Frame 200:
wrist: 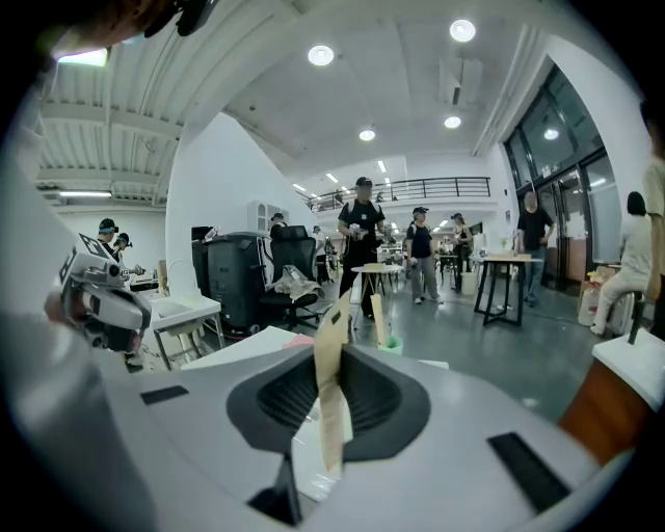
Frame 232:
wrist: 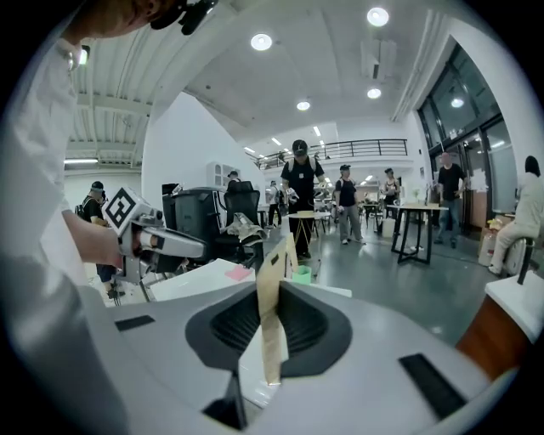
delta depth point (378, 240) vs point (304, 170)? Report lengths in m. 0.68
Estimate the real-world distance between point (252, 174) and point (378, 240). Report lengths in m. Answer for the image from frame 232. 4.17
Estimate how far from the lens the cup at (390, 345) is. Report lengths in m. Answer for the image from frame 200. 0.40
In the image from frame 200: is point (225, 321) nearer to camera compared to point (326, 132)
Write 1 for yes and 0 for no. 1
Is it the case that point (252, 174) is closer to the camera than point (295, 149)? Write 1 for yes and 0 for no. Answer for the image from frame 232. 0
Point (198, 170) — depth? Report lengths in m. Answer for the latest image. 2.57
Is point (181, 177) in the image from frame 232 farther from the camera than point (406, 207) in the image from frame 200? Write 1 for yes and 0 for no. 0
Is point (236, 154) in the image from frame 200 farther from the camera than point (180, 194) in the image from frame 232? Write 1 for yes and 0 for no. 1
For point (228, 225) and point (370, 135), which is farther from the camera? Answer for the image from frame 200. point (370, 135)
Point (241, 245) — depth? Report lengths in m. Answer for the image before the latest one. 1.34
